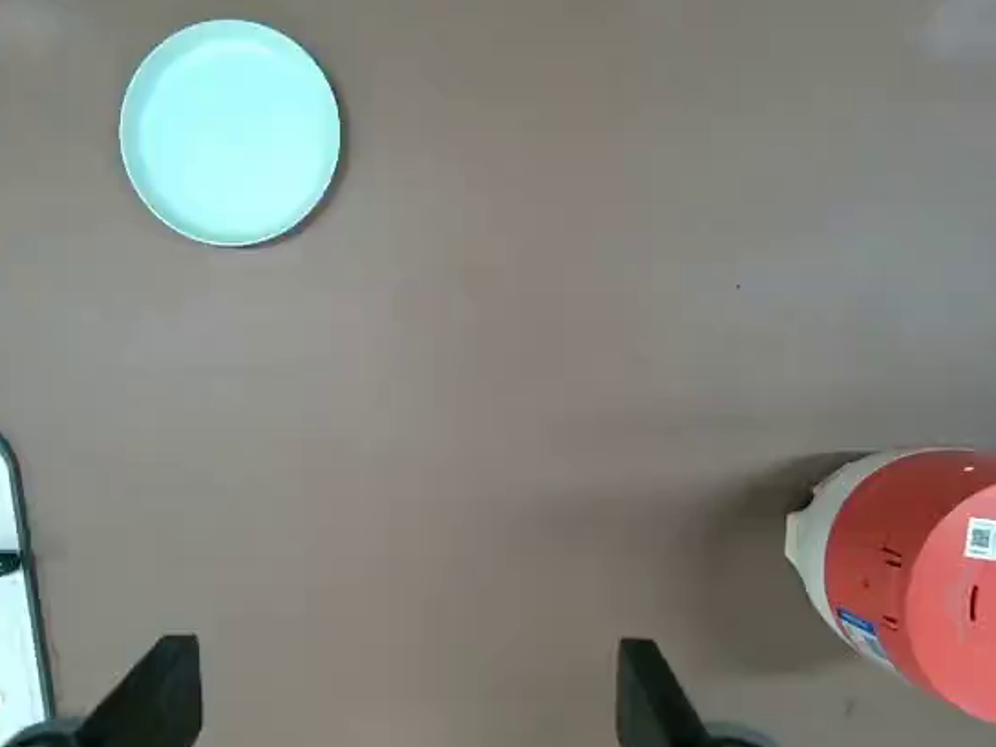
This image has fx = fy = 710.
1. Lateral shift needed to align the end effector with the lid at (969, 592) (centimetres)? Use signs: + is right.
33.2
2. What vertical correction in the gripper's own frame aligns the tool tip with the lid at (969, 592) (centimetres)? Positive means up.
-9.6
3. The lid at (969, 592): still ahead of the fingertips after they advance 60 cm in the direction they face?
No
